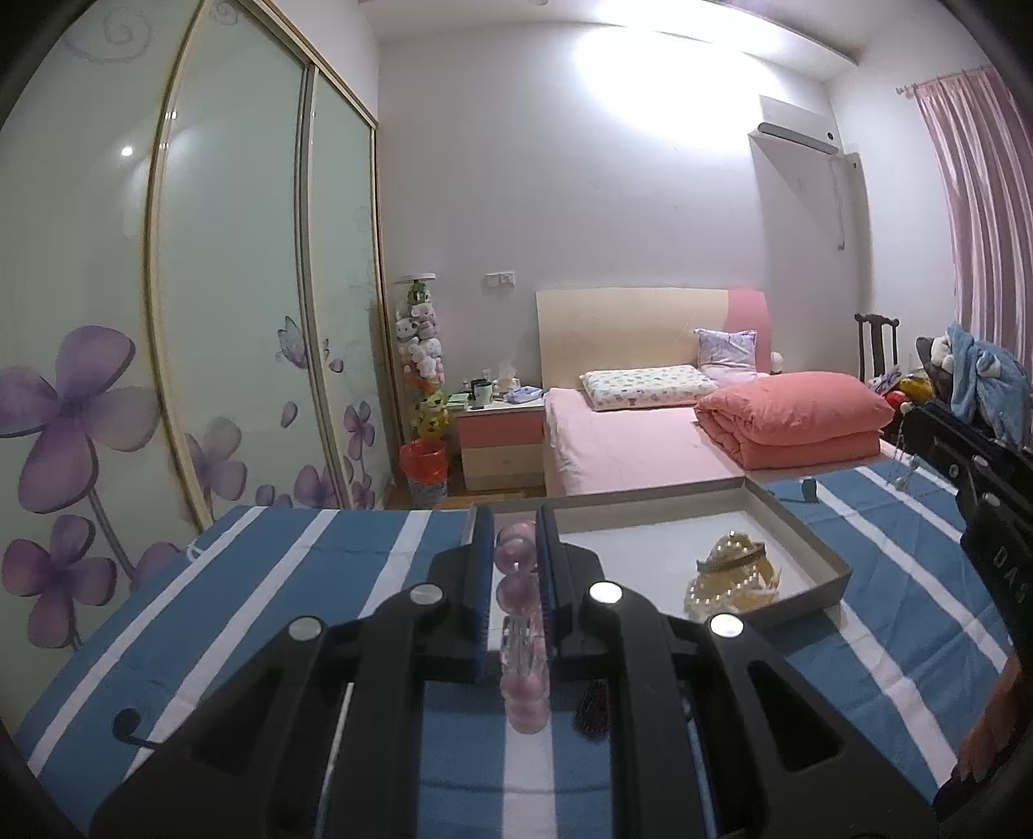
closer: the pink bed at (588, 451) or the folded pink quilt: The folded pink quilt.
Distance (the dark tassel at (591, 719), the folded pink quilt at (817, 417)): 126.2 centimeters.
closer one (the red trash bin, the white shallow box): The white shallow box.
